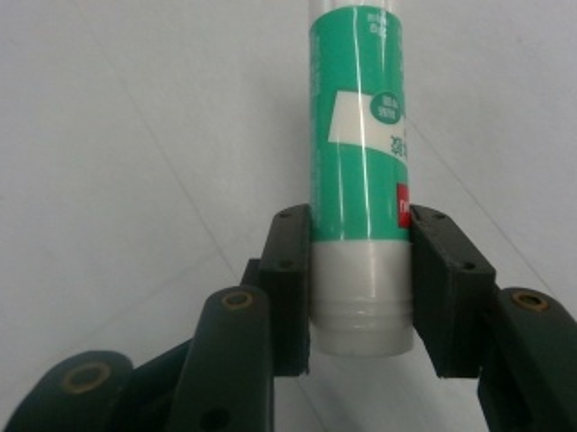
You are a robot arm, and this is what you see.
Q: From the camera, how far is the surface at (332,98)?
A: about 8.1 cm
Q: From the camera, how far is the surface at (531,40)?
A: about 15.8 cm
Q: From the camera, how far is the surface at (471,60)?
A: about 16.0 cm
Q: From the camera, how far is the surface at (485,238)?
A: about 14.2 cm
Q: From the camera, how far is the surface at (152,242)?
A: about 16.4 cm
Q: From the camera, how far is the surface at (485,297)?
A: about 6.7 cm
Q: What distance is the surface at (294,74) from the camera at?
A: about 17.1 cm
